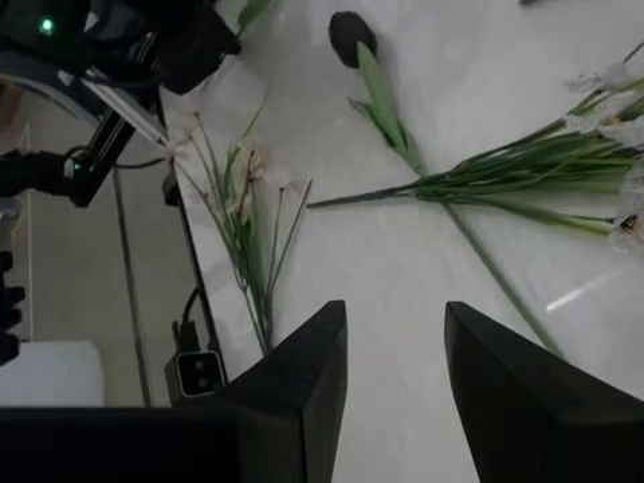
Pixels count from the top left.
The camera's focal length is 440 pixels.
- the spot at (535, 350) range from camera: 0.07 m
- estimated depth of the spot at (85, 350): 2.77 m
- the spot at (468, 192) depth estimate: 0.26 m
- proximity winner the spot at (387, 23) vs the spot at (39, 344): the spot at (387, 23)
